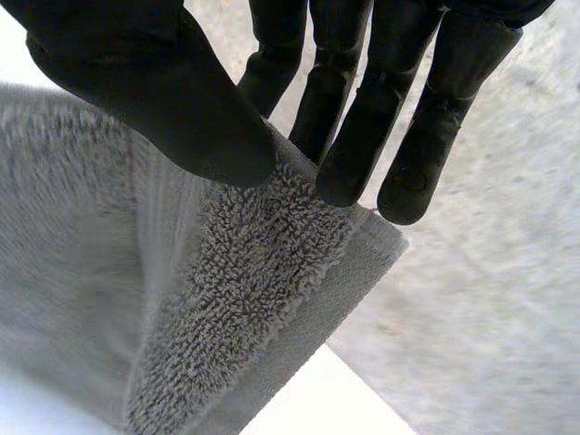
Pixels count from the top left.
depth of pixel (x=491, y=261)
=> around 59.5 cm
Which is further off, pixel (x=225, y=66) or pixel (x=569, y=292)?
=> pixel (x=225, y=66)
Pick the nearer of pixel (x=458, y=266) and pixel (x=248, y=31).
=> pixel (x=458, y=266)
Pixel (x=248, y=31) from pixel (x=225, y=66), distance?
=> around 8.2 cm
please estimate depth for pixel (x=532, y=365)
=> around 58.5 cm
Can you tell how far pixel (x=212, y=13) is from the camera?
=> around 75.0 cm
